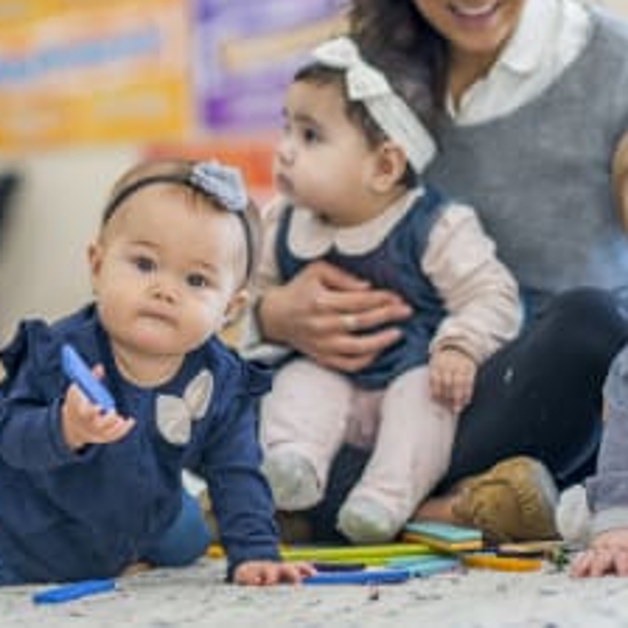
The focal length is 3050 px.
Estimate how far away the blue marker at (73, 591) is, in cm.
231.7
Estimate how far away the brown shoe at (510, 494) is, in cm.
246.5
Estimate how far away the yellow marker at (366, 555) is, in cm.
245.5
